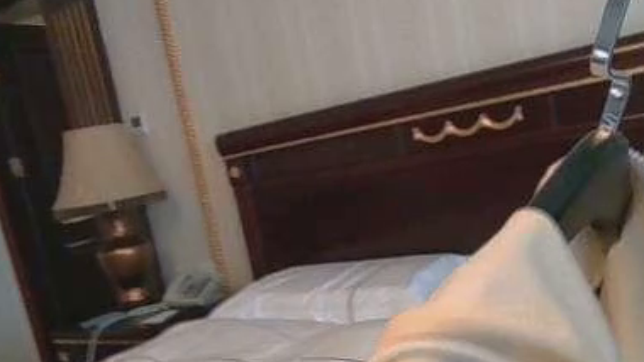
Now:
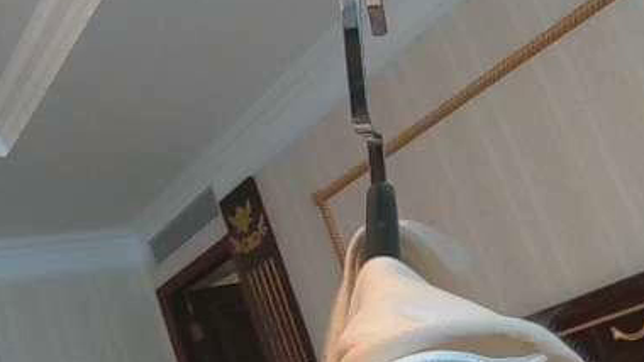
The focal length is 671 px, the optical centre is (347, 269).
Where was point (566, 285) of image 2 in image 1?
[382, 79]
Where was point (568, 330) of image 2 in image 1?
[374, 125]
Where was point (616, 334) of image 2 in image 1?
[417, 134]
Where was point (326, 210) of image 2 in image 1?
out of view
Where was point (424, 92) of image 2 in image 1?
out of view
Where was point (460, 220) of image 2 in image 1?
out of view
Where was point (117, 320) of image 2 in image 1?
out of view
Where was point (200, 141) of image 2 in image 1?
out of view
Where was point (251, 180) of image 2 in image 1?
out of view
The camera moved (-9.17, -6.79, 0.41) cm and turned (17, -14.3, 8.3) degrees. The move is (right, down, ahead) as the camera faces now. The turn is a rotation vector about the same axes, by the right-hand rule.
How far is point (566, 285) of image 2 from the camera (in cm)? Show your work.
In image 1: (382, 79)
Lens distortion: small
With the camera's turn undone = (382, 79) rotated by (-17, 14.3, -8.3) degrees = (537, 265)
Shift in x = 537 - 566 = -29 px
Pixels from centre = 537 - 347 = 190 px
Depth = (focal length * move right - pixels from centre * move ahead) / shift = (671 * (-9.17) - 190 * 0.41) / (-29) = (-6153.07 - 77.9) / (-29) = -6230.97 / (-29) = 214.9 cm
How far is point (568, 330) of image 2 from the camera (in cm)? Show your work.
In image 1: (374, 125)
Lens distortion: small
With the camera's turn undone = (374, 125) rotated by (-17, 14.3, -8.3) degrees = (538, 310)
Shift in x = 538 - 568 = -30 px
Pixels from centre = 538 - 347 = 191 px
Depth = (focal length * move right - pixels from centre * move ahead) / shift = (671 * (-9.17) - 191 * 0.41) / (-30) = (-6153.07 - 78.31) / (-30) = -6231.38 / (-30) = 207.7 cm
